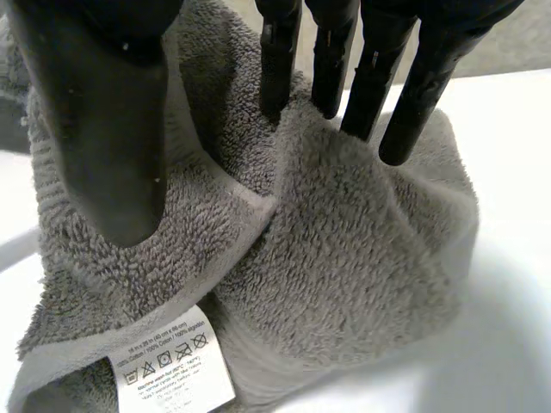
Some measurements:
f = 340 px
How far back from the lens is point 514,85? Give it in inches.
Estimated at 19.9 inches.
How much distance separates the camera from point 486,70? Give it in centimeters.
That's 59.7 centimeters.
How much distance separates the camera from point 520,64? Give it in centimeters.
56.8 centimeters.
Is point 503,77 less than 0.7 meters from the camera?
Yes
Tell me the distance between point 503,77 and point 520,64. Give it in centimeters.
Straight line: 5.5 centimeters.
